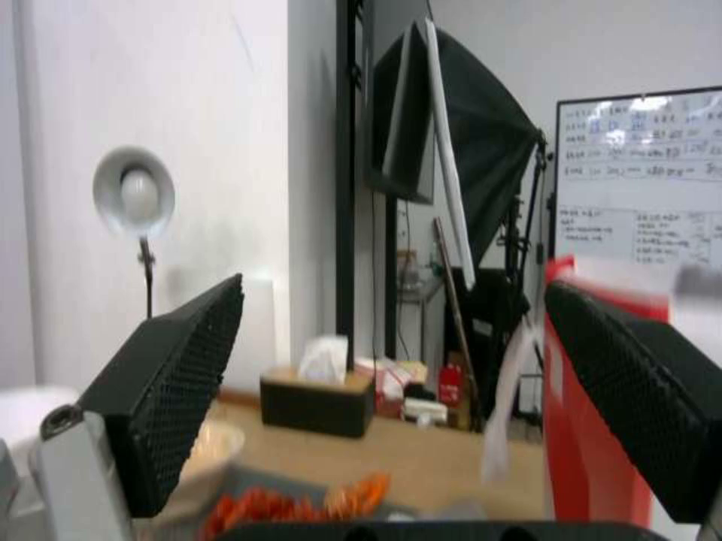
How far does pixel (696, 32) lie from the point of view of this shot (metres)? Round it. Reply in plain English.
Looks like 2.1 m.

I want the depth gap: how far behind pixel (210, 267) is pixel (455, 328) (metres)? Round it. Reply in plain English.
I'd say 1.9 m.

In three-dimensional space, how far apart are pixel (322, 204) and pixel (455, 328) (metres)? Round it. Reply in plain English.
2.0 m or so.

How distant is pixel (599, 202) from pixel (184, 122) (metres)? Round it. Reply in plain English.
Around 2.2 m.

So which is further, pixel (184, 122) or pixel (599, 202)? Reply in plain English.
Pixel (599, 202) is further away.

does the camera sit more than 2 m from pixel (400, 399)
No

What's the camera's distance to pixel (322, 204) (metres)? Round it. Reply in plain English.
The camera is 1.0 m from pixel (322, 204).

